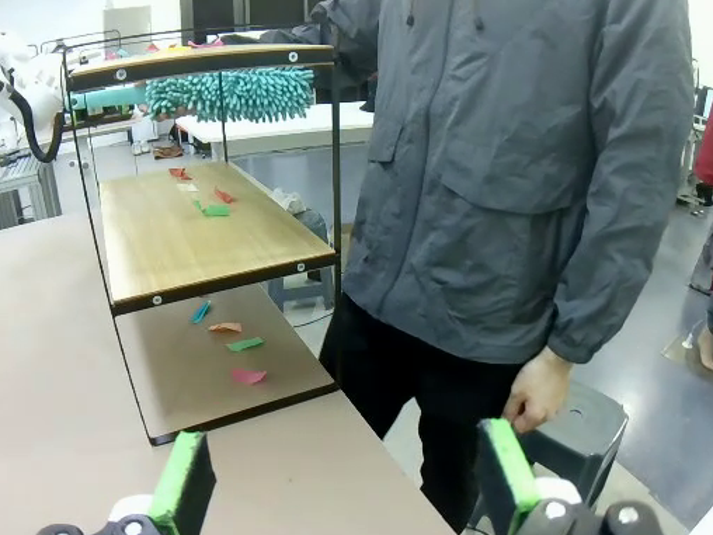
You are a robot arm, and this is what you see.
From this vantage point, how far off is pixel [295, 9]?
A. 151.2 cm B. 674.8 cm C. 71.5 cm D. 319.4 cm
B
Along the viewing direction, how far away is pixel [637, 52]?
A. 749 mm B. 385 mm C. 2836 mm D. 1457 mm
B
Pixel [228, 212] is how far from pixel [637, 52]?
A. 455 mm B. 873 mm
A
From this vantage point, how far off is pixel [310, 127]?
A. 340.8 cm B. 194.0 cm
B
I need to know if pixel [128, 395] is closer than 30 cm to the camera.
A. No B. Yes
A
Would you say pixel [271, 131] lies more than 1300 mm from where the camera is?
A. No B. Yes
B
